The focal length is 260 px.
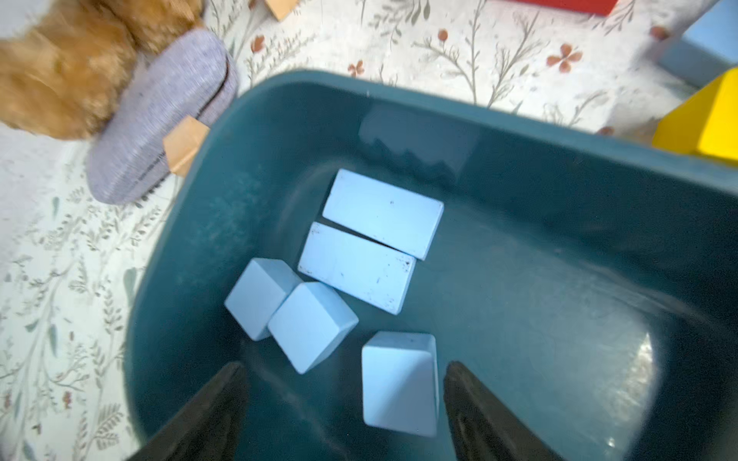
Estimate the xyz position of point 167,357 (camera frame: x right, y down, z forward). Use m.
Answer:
(-0.090, 0.059, 0.126)

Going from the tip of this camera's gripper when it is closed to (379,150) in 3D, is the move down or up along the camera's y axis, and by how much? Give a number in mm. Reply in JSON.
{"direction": "up", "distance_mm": 86}

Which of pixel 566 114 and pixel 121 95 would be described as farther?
pixel 121 95

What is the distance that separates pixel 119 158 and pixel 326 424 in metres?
0.207

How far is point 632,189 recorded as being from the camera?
6.8cm

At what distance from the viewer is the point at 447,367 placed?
94 mm

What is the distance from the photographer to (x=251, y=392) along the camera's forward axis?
14.2 cm

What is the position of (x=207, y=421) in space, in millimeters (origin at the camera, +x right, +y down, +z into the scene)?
(-38, 49, 69)

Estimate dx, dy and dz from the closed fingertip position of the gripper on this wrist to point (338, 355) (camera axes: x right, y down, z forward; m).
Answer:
(-0.007, 0.014, 0.045)

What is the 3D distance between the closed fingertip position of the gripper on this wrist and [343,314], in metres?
0.032

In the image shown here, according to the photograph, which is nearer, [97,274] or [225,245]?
[225,245]

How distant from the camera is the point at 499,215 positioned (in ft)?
0.391

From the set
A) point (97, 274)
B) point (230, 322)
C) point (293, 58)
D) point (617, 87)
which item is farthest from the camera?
point (97, 274)

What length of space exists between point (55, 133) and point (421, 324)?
0.778 feet

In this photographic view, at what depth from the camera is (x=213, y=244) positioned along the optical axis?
0.460 feet

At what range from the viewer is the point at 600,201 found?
0.258 feet

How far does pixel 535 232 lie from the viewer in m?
0.114

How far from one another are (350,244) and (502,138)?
80 mm

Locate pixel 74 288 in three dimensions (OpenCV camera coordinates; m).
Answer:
(-0.259, 0.053, 0.241)

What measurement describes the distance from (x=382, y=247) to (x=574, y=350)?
88 mm

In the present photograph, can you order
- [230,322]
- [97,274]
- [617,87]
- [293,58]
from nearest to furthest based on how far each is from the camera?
[617,87]
[230,322]
[293,58]
[97,274]

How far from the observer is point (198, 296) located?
0.140 m

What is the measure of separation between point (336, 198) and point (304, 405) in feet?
0.354

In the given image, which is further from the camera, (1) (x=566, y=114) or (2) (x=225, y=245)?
(2) (x=225, y=245)

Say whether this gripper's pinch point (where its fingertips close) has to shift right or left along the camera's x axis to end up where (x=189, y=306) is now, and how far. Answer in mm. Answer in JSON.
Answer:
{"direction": "left", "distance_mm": 85}

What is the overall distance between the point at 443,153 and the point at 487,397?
77 millimetres

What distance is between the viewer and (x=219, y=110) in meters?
0.173
